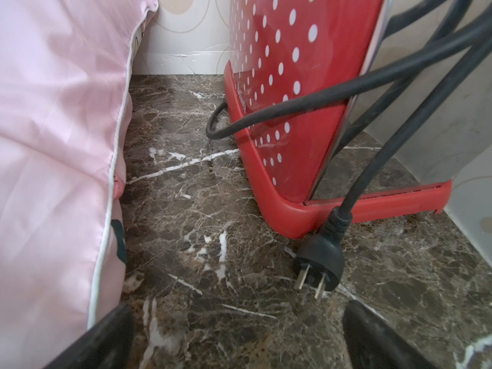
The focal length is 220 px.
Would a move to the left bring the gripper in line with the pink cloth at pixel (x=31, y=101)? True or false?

True.

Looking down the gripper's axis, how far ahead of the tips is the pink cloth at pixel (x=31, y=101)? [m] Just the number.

0.076

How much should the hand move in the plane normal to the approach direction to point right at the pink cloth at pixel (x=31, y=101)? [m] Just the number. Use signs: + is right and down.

[-0.127, -0.075]

